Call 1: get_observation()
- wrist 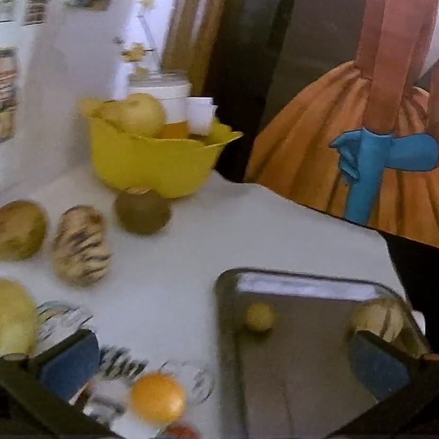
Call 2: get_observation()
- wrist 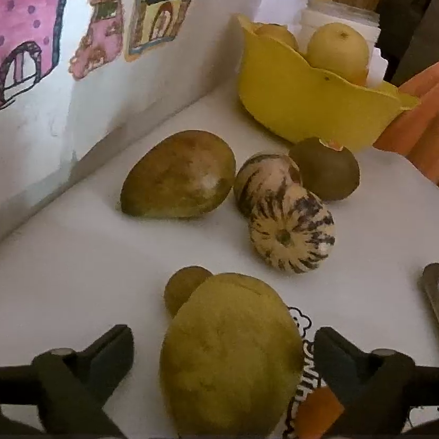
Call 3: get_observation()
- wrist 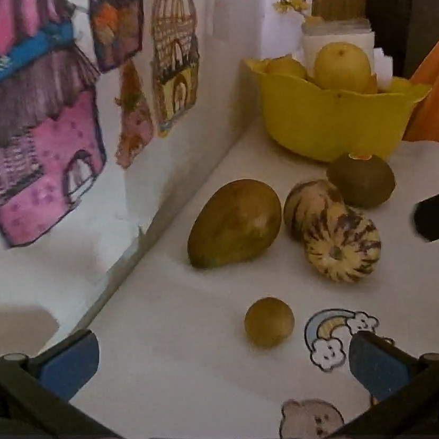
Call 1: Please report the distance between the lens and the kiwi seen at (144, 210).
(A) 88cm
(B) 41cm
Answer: (B)
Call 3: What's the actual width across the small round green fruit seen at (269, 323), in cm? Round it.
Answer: 3cm
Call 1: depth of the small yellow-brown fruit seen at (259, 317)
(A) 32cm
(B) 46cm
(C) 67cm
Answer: (A)
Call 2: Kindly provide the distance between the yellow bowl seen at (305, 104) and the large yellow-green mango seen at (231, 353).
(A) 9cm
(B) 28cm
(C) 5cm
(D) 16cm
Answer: (B)
